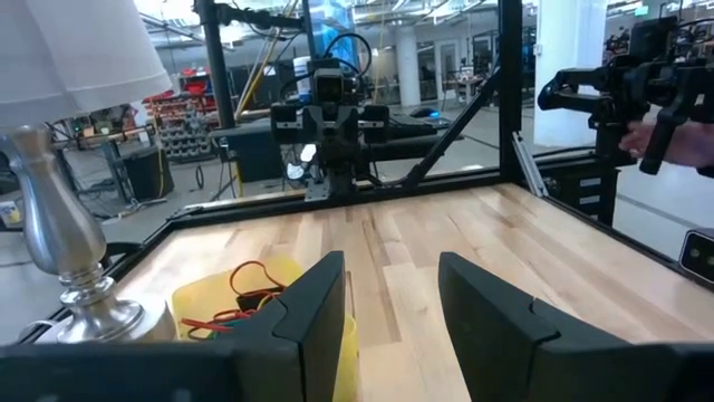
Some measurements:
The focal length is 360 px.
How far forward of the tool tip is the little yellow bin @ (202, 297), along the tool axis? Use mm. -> 202 mm
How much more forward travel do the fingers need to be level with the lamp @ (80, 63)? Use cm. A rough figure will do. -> 17 cm
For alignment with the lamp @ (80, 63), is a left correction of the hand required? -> yes
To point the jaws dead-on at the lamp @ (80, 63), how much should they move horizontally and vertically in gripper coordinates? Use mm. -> 205 mm to the left and 63 mm up
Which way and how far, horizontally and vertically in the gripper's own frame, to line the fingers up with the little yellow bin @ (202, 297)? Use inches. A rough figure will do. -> 6 in to the left and 6 in down
